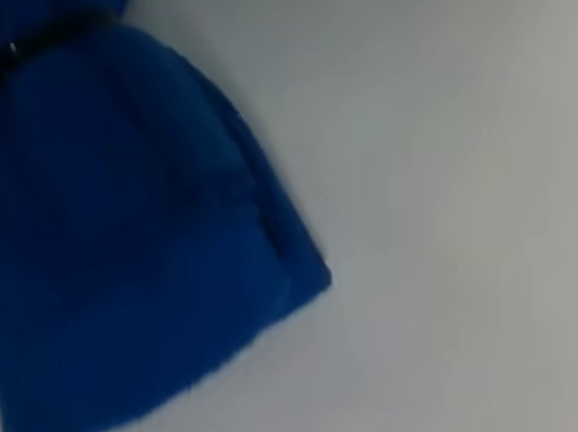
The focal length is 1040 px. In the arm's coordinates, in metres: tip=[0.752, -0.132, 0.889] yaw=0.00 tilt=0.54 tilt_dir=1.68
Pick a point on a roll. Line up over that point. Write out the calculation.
Roll: pixel (23, 130)
Going straight down, the gripper lands at: (242, 326)
Error right in the picture ~ -0.041 m
Error up in the picture ~ 0.037 m
Picture right, in the arm's axes = (cos(yaw), sin(yaw)) = (cos(0.00), sin(0.00)) = (1.000, 0.000)
Picture up, in the arm's axes = (-sin(yaw), cos(yaw)) = (0.000, 1.000)
Move = error right * picture right + error up * picture up = -0.041 * (1.000, 0.000) + 0.037 * (0.000, 1.000) = (-0.041, 0.037) m
Goal = tip + move = (0.752, -0.132) + (-0.041, 0.037) = (0.711, -0.095) m
Length of the move = sqrt((-0.041)**2 + 0.037**2) = 0.055 m
Lined up to begin with (within 0.02 m)? 0.055 >= 0.02, so no
